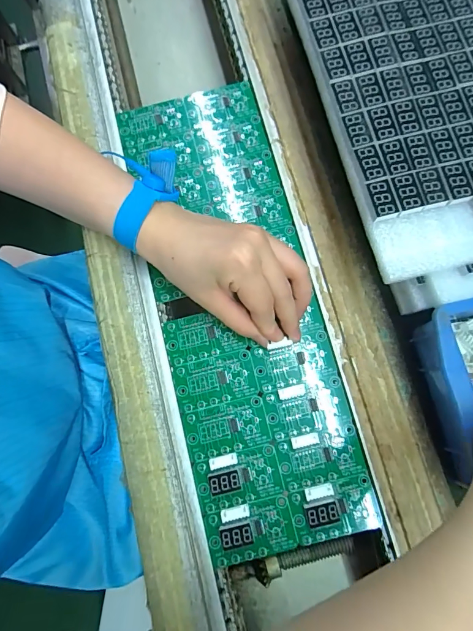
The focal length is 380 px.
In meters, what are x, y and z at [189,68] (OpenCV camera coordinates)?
(-0.060, -0.314, 0.479)

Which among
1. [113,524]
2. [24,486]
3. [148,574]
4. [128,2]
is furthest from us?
[128,2]

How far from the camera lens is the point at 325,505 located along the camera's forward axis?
271mm

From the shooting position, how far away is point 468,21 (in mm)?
244

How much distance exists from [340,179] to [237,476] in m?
0.249

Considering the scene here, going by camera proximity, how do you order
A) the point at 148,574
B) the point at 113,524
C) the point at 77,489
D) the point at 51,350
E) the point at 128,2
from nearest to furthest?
1. the point at 148,574
2. the point at 51,350
3. the point at 77,489
4. the point at 113,524
5. the point at 128,2

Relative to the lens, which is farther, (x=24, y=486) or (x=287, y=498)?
(x=287, y=498)

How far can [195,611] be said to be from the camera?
0.259m

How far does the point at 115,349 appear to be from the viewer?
295mm

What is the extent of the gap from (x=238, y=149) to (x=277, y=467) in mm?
269

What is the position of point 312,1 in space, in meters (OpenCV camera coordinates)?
(0.051, -0.210, 0.252)

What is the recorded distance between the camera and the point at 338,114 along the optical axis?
23.9 cm

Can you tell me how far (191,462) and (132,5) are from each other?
57.6 centimetres

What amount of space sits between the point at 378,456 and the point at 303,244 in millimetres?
173

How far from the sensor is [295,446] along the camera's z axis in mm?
285

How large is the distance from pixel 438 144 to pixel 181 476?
0.281 meters

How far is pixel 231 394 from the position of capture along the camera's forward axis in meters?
0.296

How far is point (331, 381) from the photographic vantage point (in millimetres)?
293

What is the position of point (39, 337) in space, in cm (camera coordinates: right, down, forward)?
(-16.1, 1.8, 30.8)

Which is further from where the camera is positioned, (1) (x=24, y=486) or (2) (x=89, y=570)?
(2) (x=89, y=570)

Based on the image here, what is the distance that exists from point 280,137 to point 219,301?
16.2cm

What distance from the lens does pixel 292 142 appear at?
0.322m

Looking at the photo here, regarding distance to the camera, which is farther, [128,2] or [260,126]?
[128,2]
